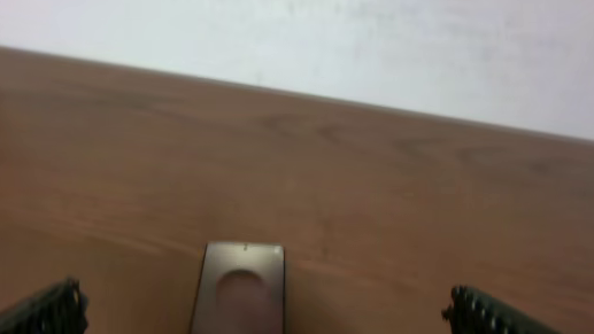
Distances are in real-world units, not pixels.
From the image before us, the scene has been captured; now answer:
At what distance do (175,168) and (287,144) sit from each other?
15.4cm

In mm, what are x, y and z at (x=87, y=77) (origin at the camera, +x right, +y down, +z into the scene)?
(-324, -139, 559)

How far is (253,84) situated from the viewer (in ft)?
2.020

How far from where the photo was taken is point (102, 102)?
513 millimetres

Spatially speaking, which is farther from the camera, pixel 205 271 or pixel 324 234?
pixel 324 234

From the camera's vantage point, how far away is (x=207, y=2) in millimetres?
538

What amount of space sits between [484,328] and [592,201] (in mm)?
566

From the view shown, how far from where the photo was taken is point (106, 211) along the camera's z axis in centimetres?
36.8

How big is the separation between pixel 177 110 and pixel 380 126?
11.97 inches

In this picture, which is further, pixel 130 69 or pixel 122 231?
pixel 130 69

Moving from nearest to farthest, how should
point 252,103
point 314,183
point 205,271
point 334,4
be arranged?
point 205,271
point 314,183
point 334,4
point 252,103

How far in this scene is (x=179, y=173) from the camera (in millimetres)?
428

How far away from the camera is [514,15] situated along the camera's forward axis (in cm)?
53.6

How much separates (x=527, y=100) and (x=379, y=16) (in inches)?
11.12

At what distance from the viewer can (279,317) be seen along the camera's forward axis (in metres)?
0.311

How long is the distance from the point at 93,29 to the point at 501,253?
0.644m

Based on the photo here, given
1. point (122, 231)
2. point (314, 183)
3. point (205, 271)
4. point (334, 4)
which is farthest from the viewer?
point (334, 4)

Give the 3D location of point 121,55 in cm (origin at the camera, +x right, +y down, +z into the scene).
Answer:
(-28.7, -18.2, 59.4)

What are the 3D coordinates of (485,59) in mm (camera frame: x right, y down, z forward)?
(281, -162, 577)

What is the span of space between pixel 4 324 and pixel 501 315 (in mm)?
98

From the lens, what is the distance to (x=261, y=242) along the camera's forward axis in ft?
1.220

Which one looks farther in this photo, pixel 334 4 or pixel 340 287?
pixel 334 4

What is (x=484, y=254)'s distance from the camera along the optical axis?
41.0cm
